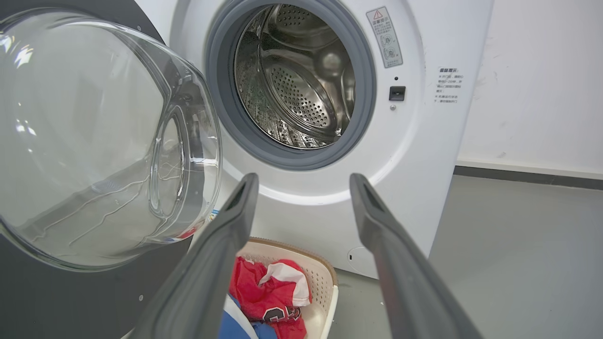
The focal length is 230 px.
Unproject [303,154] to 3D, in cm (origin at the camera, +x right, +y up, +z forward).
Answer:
(0.8, 2.9, 51.4)

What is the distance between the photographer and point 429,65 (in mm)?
307

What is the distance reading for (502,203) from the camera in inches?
31.15

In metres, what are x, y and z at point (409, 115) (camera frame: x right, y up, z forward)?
(0.173, 0.083, 0.365)

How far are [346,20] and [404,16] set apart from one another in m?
0.08

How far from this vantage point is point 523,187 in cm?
84.7

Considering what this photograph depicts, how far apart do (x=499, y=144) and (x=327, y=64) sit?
0.71 meters

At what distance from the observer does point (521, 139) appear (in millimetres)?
809

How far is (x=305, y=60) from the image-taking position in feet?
2.48

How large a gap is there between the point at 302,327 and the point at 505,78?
975 millimetres

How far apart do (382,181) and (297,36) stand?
0.54 meters

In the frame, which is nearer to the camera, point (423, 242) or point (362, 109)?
point (362, 109)

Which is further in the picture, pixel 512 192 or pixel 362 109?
pixel 512 192

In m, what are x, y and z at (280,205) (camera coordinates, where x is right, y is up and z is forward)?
(-0.047, -0.093, 0.559)

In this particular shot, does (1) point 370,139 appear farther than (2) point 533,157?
No

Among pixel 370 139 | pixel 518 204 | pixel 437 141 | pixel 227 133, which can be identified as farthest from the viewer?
pixel 518 204

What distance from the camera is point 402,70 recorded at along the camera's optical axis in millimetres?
340

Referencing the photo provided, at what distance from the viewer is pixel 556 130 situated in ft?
2.49

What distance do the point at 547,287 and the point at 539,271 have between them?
0.157 feet

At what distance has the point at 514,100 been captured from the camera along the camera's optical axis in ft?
2.52

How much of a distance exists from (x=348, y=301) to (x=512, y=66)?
89.0 centimetres

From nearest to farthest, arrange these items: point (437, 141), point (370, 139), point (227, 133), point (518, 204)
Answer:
1. point (437, 141)
2. point (370, 139)
3. point (227, 133)
4. point (518, 204)

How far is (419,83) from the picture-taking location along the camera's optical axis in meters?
0.33
